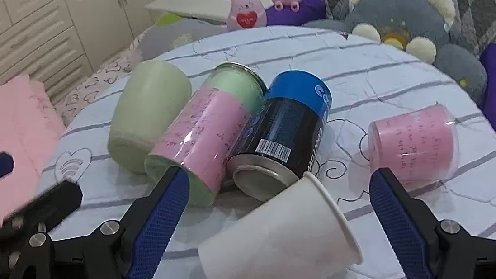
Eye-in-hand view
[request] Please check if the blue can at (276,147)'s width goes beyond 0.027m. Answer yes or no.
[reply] yes
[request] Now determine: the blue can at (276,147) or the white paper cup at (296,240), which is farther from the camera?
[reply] the blue can
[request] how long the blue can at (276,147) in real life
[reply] 0.121m
